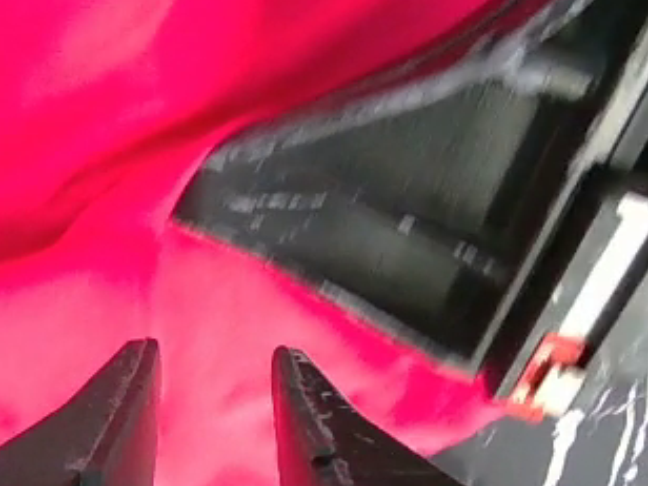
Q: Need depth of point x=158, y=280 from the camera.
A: 19.7cm
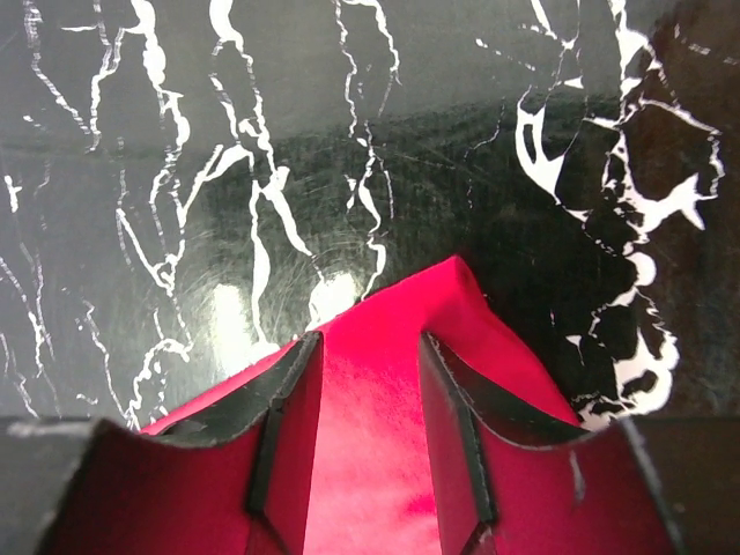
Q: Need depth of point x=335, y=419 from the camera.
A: 17.0cm
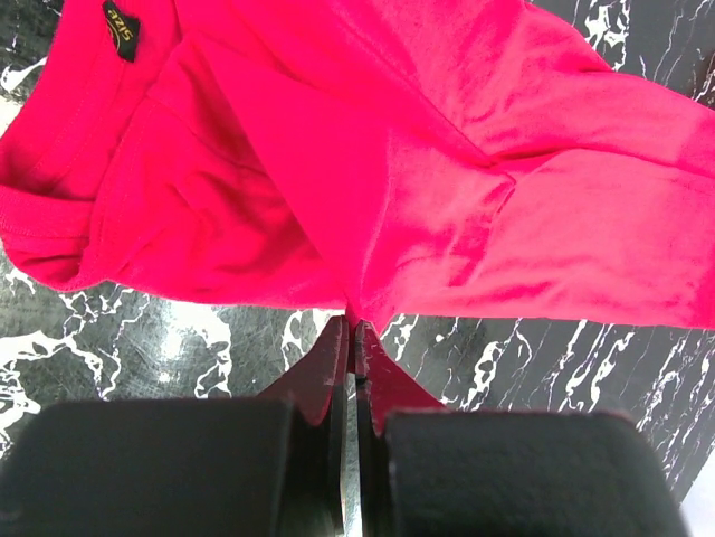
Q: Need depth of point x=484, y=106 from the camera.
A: 25.0cm
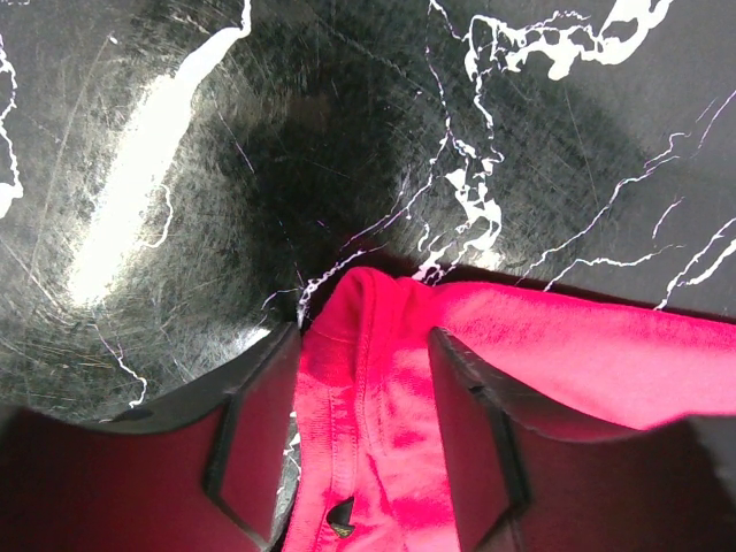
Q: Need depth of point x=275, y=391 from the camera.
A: 10.7cm
